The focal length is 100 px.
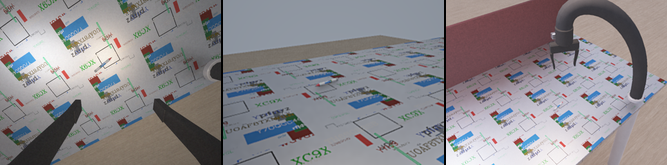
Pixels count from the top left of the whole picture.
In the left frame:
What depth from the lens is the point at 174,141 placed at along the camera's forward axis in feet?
4.972

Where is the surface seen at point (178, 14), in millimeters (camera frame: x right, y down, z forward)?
(237, -237, 360)

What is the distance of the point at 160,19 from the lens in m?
0.362

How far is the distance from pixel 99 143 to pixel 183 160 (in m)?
1.367

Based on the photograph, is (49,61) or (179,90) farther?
(179,90)

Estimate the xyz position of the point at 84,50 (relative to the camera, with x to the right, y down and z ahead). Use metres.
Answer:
(-0.097, -0.117, 0.381)

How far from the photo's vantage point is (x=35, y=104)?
433mm

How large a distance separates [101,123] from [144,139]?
1.304 m

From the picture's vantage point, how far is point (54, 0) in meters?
0.334

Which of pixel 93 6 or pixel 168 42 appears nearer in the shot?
pixel 93 6

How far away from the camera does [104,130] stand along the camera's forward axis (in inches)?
19.12

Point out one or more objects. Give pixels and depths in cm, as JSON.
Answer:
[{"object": "pen", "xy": [102, 65], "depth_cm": 38.9}]

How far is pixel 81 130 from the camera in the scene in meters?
0.480

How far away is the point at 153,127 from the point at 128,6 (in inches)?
58.50

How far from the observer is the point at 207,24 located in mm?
373

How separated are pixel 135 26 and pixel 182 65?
24.1 cm

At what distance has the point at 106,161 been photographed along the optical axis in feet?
5.166

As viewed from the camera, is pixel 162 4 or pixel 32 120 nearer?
pixel 162 4
